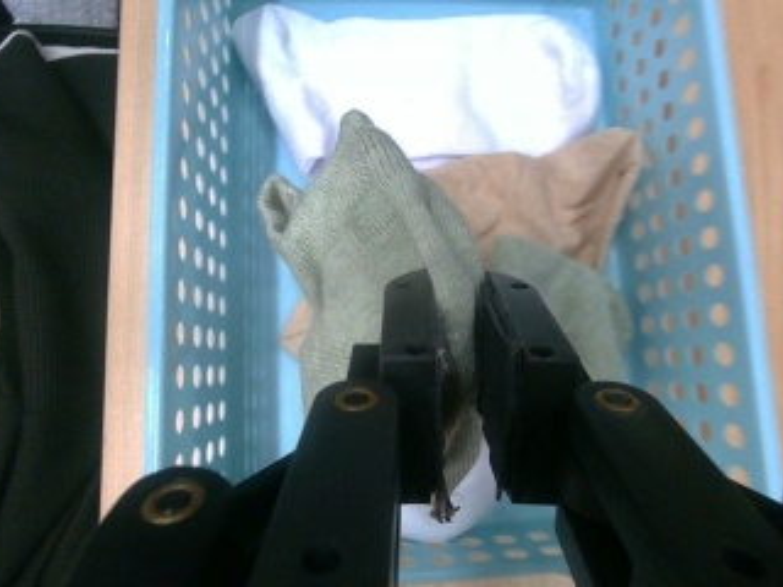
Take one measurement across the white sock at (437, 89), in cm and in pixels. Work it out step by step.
True size ≈ 17.0 cm
Endpoints: (263, 89), (598, 89)
Apparent size = 598 - 263 = 335 px
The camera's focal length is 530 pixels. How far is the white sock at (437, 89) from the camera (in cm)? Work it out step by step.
Depth = focal length · true size / apparent size = 530 · 17.0 / 335 = 26.9 cm
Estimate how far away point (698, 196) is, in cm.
21.2
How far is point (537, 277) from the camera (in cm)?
22.6
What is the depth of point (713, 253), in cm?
20.5
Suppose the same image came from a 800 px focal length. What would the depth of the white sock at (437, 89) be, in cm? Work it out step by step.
Depth = focal length · true size / apparent size = 800 · 17.0 / 335 = 40.6 cm
